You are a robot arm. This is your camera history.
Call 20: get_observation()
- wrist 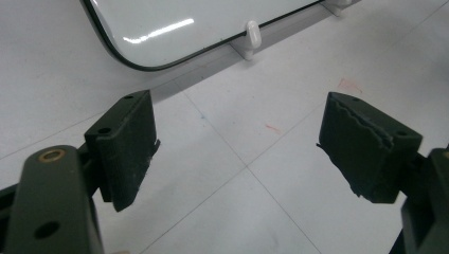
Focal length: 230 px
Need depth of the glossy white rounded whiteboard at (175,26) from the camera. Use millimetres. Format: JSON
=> {"value_mm": 158}
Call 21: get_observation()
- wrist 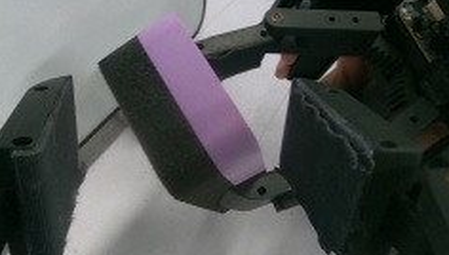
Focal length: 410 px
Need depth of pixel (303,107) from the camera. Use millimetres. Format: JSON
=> {"value_mm": 105}
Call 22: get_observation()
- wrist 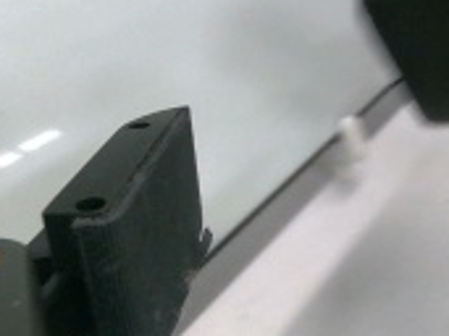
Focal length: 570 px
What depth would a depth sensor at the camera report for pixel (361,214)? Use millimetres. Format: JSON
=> {"value_mm": 277}
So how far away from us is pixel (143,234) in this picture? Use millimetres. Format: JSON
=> {"value_mm": 87}
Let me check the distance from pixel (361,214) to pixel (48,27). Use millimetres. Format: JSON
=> {"value_mm": 179}
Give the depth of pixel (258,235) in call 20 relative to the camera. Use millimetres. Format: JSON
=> {"value_mm": 147}
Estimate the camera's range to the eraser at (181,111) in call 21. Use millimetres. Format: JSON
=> {"value_mm": 120}
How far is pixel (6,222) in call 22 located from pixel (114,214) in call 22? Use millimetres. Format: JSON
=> {"value_mm": 169}
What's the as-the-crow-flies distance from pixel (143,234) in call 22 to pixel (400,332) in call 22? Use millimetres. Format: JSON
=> {"value_mm": 186}
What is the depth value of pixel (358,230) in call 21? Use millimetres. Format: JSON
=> {"value_mm": 87}
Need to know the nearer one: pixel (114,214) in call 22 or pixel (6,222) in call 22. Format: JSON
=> {"value": "pixel (114,214) in call 22"}
